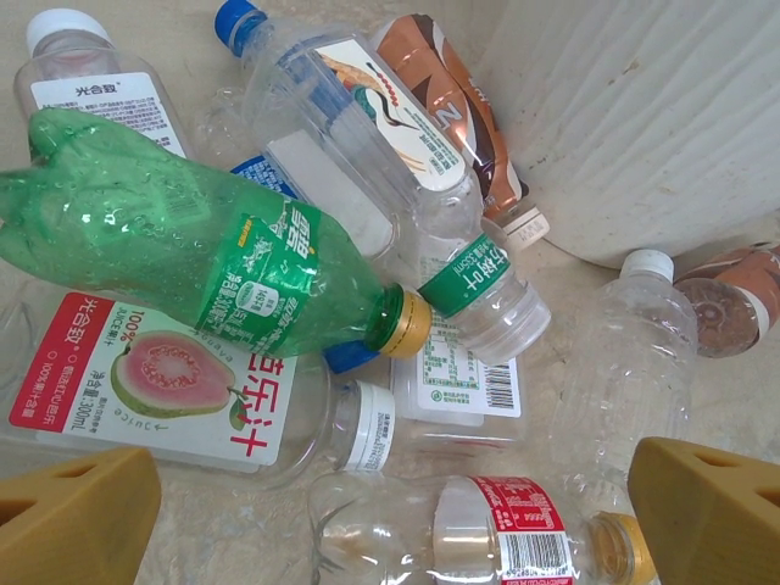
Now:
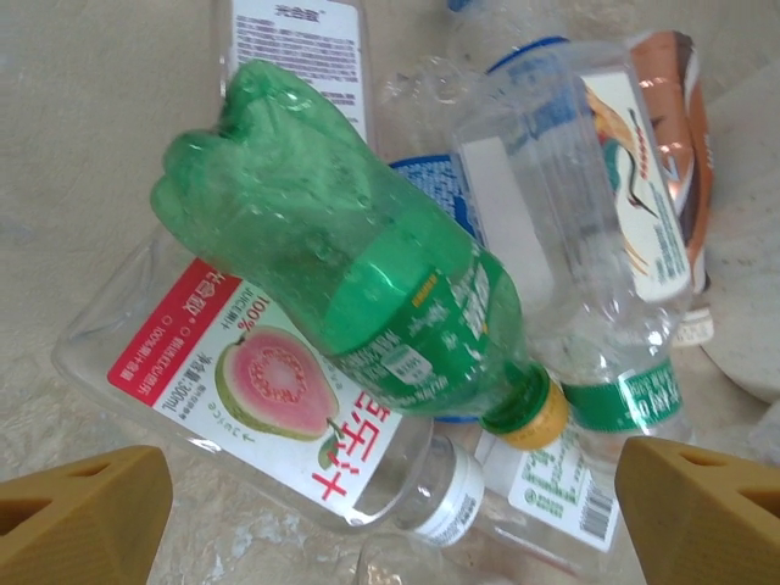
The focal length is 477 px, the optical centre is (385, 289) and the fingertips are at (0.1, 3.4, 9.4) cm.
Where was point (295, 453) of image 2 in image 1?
[208, 426]
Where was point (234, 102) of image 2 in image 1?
[36, 141]
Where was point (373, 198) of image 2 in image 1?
[182, 180]
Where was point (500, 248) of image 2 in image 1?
[331, 208]
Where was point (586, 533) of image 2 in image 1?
[496, 407]
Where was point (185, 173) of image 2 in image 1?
[19, 209]
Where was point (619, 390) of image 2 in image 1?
[453, 270]
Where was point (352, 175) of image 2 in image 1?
[159, 168]
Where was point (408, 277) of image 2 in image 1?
[230, 228]
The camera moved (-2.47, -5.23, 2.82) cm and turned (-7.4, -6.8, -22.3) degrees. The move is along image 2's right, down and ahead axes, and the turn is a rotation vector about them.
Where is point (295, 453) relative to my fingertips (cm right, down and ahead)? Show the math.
In image 1: (208, 426)
Lens distortion: small
Corrected for the turn = (208, 426) rotated by (7.4, 6.8, 22.3) degrees = (247, 297)
Parallax in y = 297 − 453 = -156 px
Pixels from centre = 297 − 289 = 8 px
Depth = (focal length × move down − pixels from centre × move ahead) / parallax = (477 × (-5.23) − 8 × 2.82) / (-156) = (-2494.71 − 22.56) / (-156) = -2517.27 / (-156) = 16.1 cm
Right of the camera = (x − centre x) × depth / focal length = (295 − 385) × 16.1 / 477 = -3.0 cm
Down from the camera = (y − centre y) × depth / focal length = (453 − 289) × 16.1 / 477 = 5.5 cm
Offset = (right, down, depth) − fingertips = (-3.0, 5.5, 16.1) − (0.1, 3.4, 9.4) = (-3.1, 2.1, 6.7) cm
Would closing now pinch that exact spot? no
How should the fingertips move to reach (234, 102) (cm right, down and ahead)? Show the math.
In image 1: (36, 141)
Lens distortion: small
Corrected for the turn = (36, 141) rotated by (7.4, 6.8, 22.3) degrees = (187, -28)
Parallax in y = -28 − 102 = -130 px
Pixels from centre = -28 − 289 = -317 px
Depth = (focal length × move down − pixels from centre × move ahead) / parallax = (477 × (-5.23) − (-317) × 2.82) / (-130) = (-2494.71 − (-893.94)) / (-130) = -1600.77 / (-130) = 12.3 cm
Right of the camera = (x − centre x) × depth / focal length = (234 − 385) × 12.3 / 477 = -3.9 cm
Down from the camera = (y − centre y) × depth / focal length = (102 − 289) × 12.3 / 477 = -4.8 cm
Offset = (right, down, depth) − fingertips = (-3.9, -4.8, 12.3) − (0.1, 3.4, 9.4) = (-4.0, -8.2, 2.9) cm
Would closing now pinch that exact spot? no
